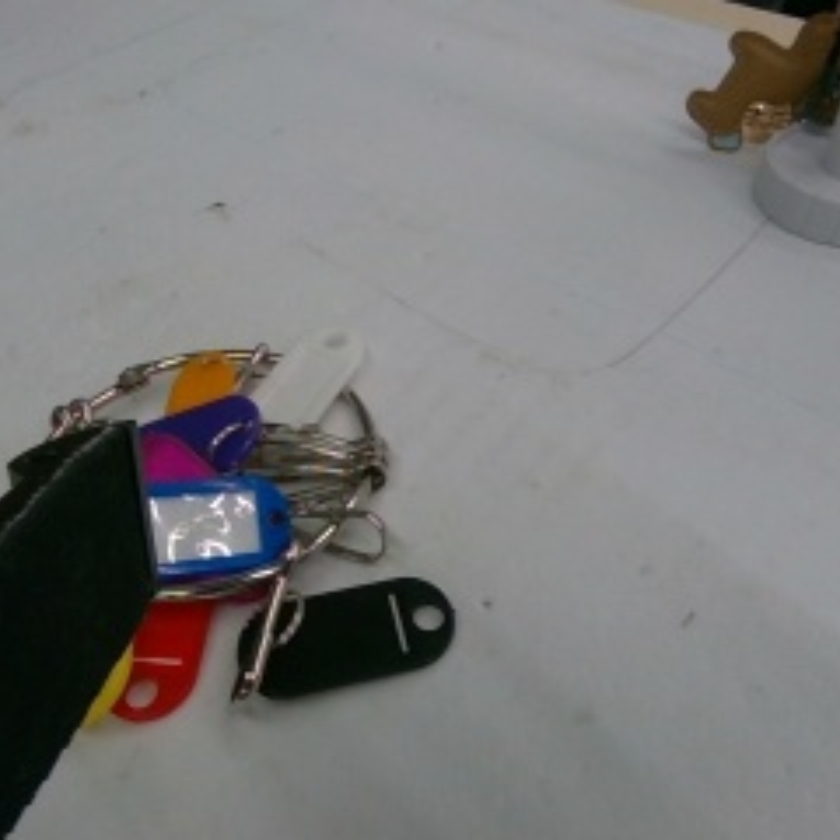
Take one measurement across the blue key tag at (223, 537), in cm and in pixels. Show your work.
True span ≈ 2.1 cm
Edges: (215, 482), (228, 572)
Span in the image = √((228 − 215)² + (572 − 482)²) = 91 px
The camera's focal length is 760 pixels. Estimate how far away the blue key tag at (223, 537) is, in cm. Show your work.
Distance = focal length × true span ÷ span in the image = 760 × 2.1 ÷ 91 = 17.5 cm
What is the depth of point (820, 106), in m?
0.27
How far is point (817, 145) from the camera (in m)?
0.27
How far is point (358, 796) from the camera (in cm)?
14.9
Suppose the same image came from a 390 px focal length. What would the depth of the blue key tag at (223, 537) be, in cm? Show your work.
Distance = focal length × true span ÷ span in the image = 390 × 2.1 ÷ 91 = 9.0 cm
